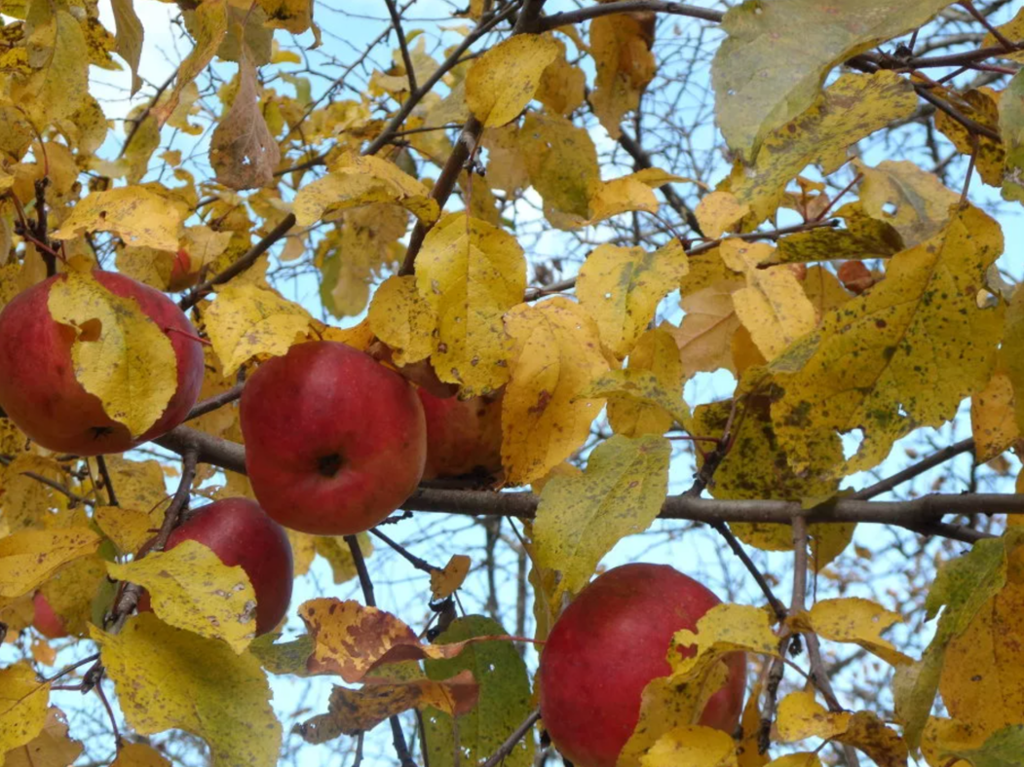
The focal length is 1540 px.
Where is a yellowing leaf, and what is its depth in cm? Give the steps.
Position in the image: (896, 347)
Edges: (789, 457), (1002, 237)
Apparent size = √((1002 - 789)² + (457 - 237)²) = 306 px
Real size ≈ 9.3 cm
Depth = focal length × real size / apparent size = 1540 × 9.3 / 306 = 46.8 cm
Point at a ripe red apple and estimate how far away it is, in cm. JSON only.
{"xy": [56, 383], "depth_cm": 53.2}
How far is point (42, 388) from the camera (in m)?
0.53
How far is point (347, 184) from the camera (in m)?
0.51
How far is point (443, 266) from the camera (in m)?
0.48
